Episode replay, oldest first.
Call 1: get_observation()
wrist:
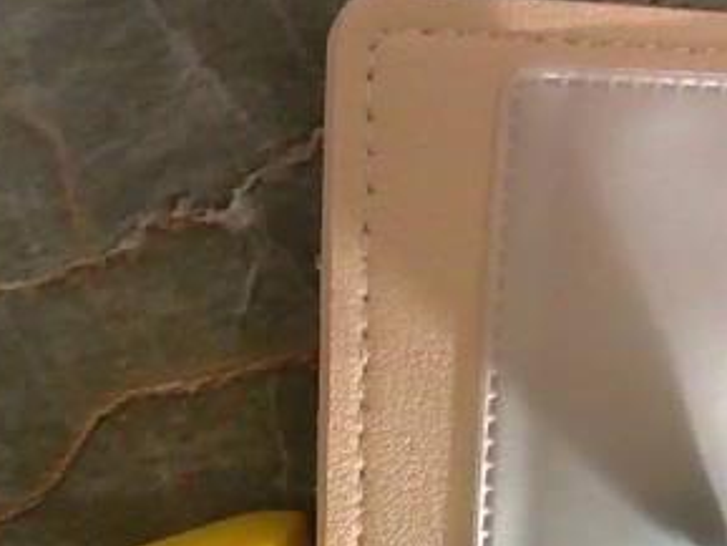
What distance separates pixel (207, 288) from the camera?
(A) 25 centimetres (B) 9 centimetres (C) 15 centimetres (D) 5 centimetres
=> (B) 9 centimetres
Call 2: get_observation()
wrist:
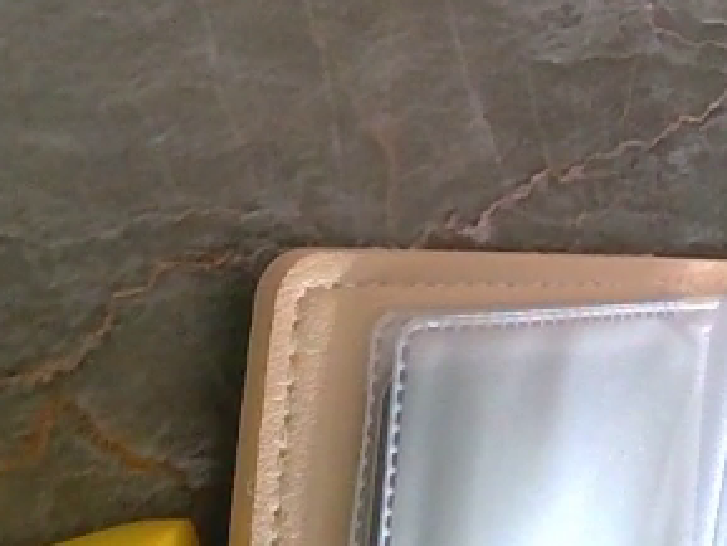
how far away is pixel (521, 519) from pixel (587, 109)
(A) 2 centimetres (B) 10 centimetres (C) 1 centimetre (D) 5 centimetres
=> (D) 5 centimetres
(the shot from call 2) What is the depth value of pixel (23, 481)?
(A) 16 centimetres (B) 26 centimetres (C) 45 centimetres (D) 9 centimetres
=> (D) 9 centimetres
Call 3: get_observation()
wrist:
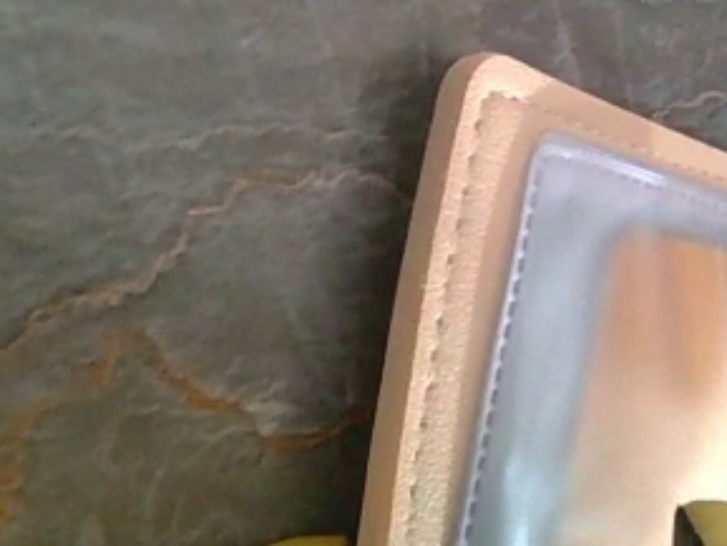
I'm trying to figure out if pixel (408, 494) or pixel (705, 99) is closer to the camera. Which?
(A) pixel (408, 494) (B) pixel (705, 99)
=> (A) pixel (408, 494)
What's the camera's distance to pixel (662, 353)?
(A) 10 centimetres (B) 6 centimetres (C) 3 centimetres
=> (A) 10 centimetres
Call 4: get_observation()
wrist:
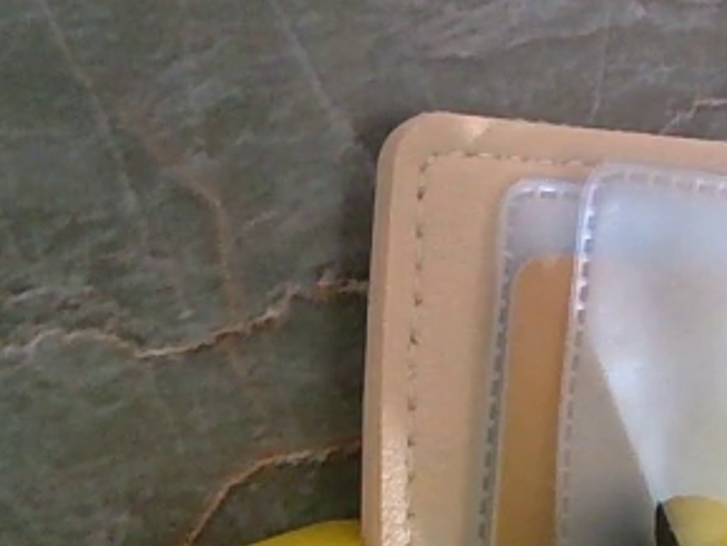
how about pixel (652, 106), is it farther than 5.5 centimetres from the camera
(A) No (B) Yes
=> (B) Yes
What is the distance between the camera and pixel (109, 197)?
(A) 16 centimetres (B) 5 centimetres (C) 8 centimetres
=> (C) 8 centimetres
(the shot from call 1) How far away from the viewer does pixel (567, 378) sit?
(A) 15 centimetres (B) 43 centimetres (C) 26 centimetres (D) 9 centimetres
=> (D) 9 centimetres
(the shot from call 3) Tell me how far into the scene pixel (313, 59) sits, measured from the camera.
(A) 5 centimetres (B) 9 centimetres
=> (B) 9 centimetres
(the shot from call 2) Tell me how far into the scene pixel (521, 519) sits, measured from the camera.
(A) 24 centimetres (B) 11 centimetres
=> (B) 11 centimetres
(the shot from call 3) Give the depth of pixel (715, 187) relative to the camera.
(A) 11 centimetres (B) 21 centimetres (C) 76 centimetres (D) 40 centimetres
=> (A) 11 centimetres
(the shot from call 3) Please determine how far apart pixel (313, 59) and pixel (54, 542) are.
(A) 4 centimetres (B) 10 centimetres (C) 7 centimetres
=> (A) 4 centimetres
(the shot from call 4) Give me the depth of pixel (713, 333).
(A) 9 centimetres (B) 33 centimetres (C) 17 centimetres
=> (A) 9 centimetres
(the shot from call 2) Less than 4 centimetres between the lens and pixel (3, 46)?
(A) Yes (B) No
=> (B) No
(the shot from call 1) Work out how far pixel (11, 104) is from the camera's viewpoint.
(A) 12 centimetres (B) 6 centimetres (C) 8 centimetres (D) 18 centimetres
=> (C) 8 centimetres
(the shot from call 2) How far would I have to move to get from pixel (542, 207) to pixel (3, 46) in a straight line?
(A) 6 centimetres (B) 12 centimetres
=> (A) 6 centimetres
